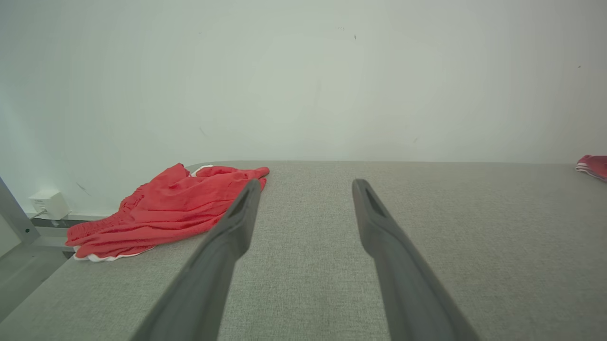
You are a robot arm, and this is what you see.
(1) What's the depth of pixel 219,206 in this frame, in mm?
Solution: Looks like 295 millimetres.
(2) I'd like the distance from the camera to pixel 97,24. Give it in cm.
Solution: Pixel 97,24 sits about 52.2 centimetres away.
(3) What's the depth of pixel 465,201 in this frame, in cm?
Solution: Maybe 32.8 centimetres.
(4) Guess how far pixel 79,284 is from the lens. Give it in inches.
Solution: 9.3 inches or so.
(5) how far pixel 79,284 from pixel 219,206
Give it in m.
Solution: approx 0.169 metres
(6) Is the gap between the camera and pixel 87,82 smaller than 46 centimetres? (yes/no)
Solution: no
